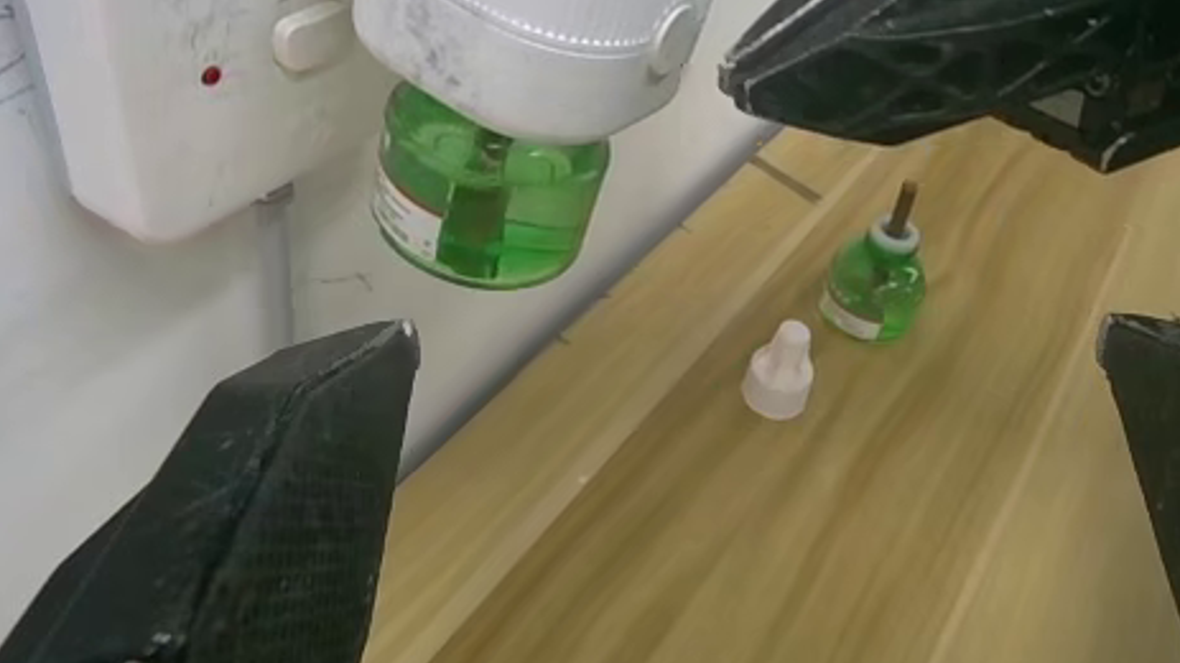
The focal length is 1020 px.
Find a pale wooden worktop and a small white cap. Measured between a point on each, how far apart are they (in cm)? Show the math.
Pale wooden worktop: pixel (883, 626), depth: about 35.4 cm
Small white cap: pixel (778, 376), depth: about 40.6 cm
Gap across the image: about 8.8 cm
Depth gap = 40.6 - 35.4 = 5.2 cm
Total distance = sqrt(gap across the image^2 + depth gap^2) = sqrt(8.8^2 + 5.2^2) = 10.2 cm
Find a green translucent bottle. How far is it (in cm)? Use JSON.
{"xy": [493, 197], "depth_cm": 17.8}
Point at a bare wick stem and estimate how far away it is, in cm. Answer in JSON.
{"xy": [903, 205], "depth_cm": 42.6}
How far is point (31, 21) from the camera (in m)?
0.164
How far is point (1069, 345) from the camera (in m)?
0.470
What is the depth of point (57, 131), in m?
0.185
